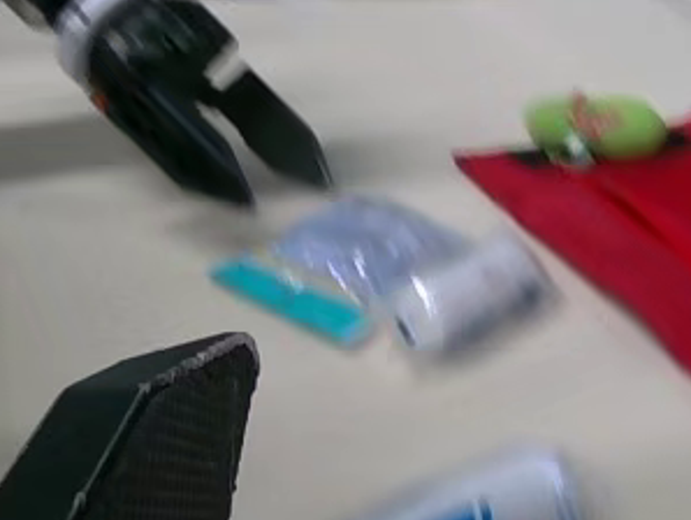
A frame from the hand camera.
How far away does the spot at pixel <258, 240> sit from the point where this was shot?

About 413 mm.

How far away does the spot at pixel <237, 265> sit from the point where this was shot?

About 391 mm.

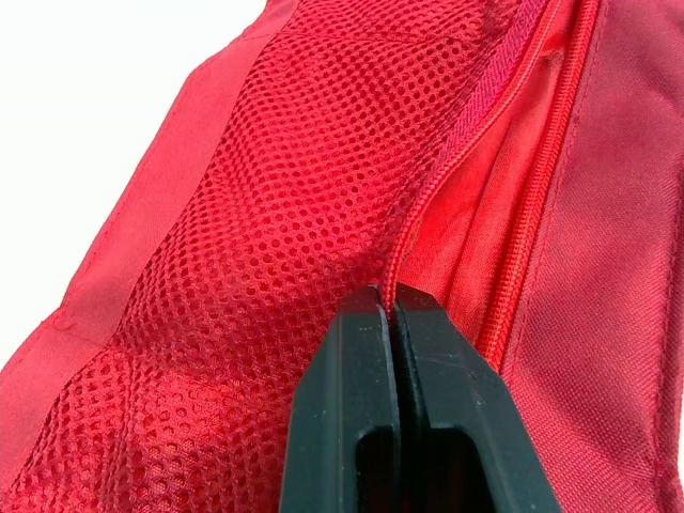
How far away does the spot at pixel <621, 122> sit from the point where this was shot?

About 117 mm.

How far away does the spot at pixel <169, 332> sit from the point where this was shot?

About 104 mm.

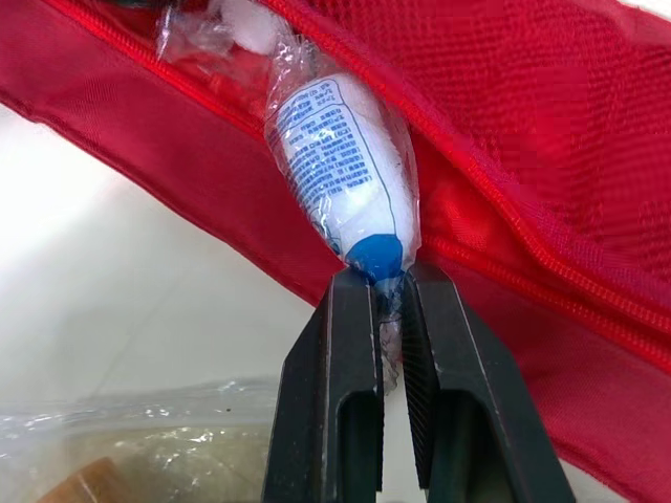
How far away does the spot at pixel <336, 111> sit from the point where this was shot?

About 93 mm.

How far away does the spot at pixel <66, 20> sit from the point where this was shot?

About 129 mm.

